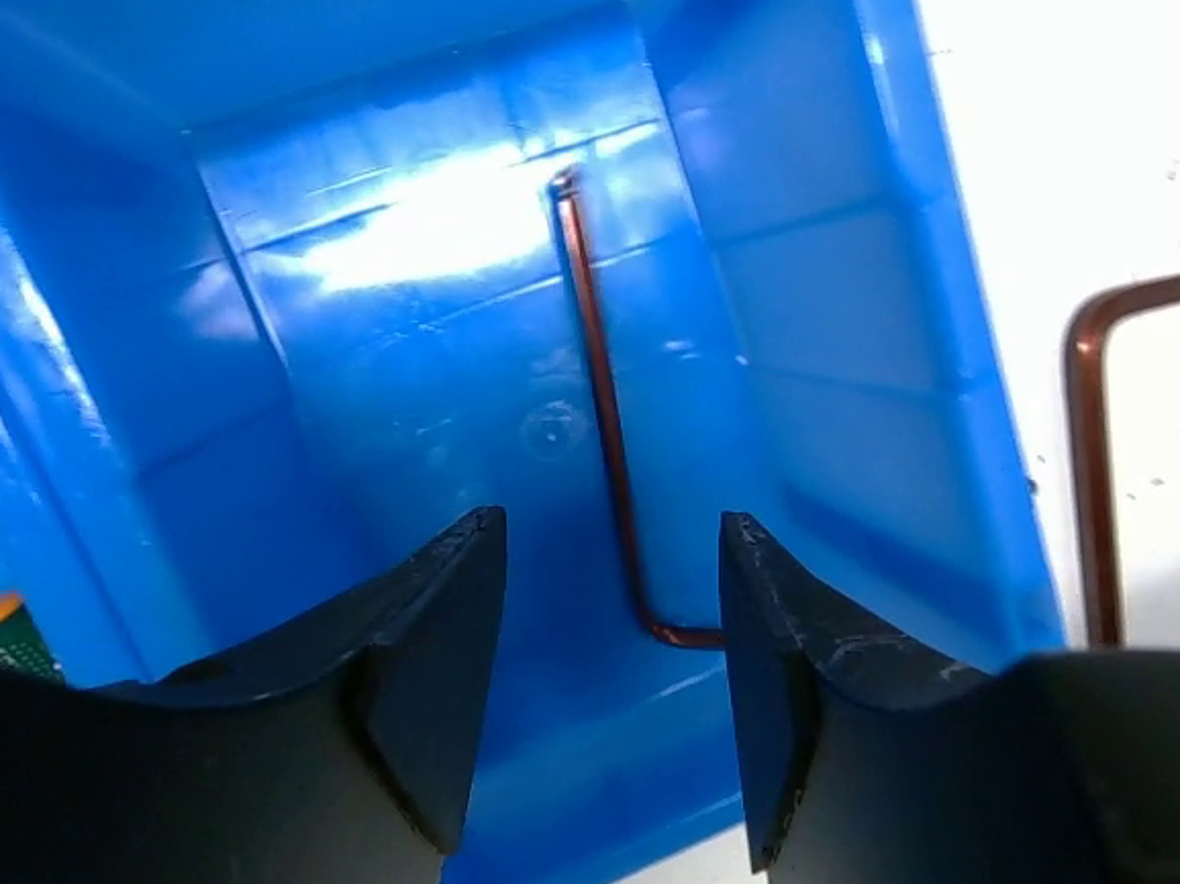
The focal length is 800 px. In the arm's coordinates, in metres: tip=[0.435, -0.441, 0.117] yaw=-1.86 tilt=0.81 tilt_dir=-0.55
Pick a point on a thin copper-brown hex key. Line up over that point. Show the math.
Thin copper-brown hex key: at (1109, 307)
Spot straight below the gripper: (541, 460)
Error right in the picture ≈ 0.193 m
Error up in the picture ≈ 0.047 m
Picture right, in the arm's axes = (cos(yaw), sin(yaw)) = (cos(-1.86), sin(-1.86)) = (-0.285, -0.958)
Picture up, in the arm's axes = (-sin(yaw), cos(yaw)) = (0.958, -0.285)
Move = error right × picture right + error up × picture up = 0.193 × (-0.285, -0.958) + 0.047 × (0.958, -0.285) = (-0.010, -0.198) m
New position = tip + move = (0.435, -0.441) + (-0.010, -0.198) = (0.425, -0.639) m
Length of the move = √((-0.010)² + (-0.198)²) = 0.198 m
Already lined up (within 0.02 m)? 0.198 ≥ 0.02, so no
